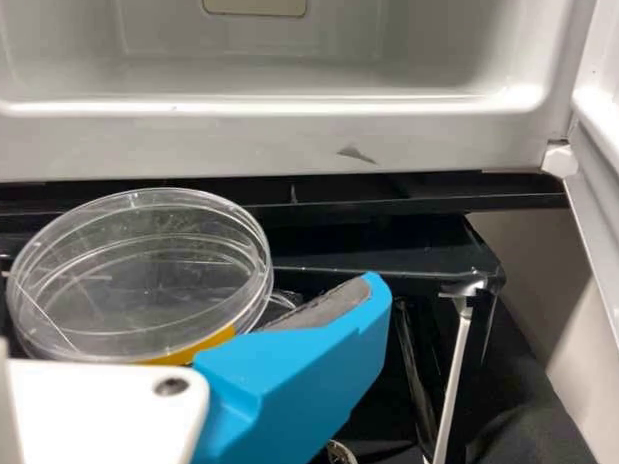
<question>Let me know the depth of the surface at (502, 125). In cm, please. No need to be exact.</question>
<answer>That's 24 cm.</answer>
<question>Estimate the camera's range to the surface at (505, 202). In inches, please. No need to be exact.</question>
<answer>Maybe 10 in.</answer>
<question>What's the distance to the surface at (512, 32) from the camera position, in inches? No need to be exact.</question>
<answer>Estimated at 10 in.</answer>
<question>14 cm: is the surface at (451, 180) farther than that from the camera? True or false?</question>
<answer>true</answer>
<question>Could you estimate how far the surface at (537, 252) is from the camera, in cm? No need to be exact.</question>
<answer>Somewhere near 35 cm.</answer>
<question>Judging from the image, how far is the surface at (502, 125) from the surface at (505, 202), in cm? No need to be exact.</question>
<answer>Around 4 cm, point to point.</answer>
